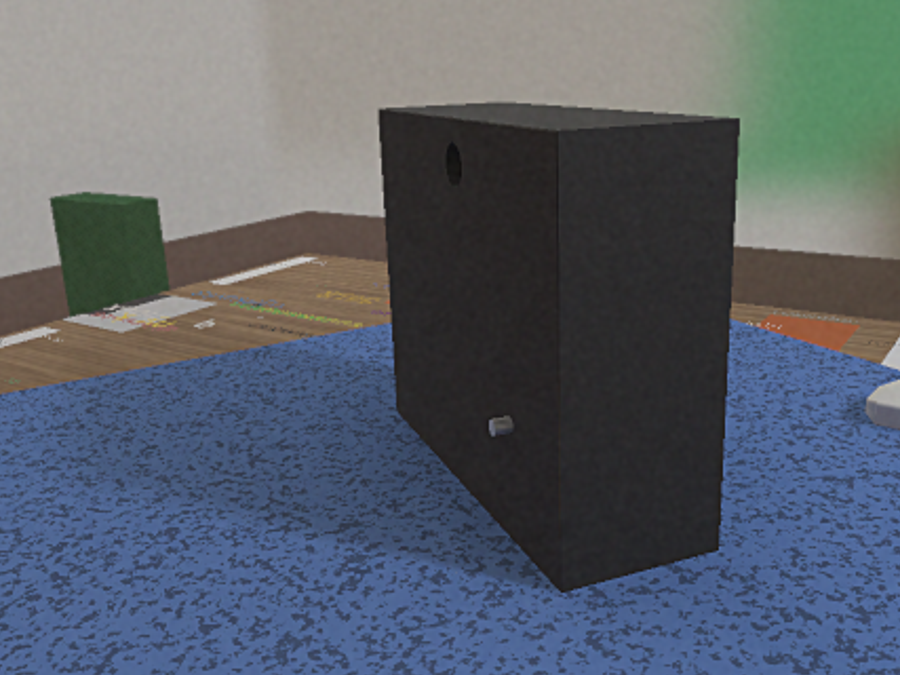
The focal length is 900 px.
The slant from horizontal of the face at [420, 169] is 90°.
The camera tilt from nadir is 73°.
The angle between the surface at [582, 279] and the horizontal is 90°.
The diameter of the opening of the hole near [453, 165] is 1.5 cm.
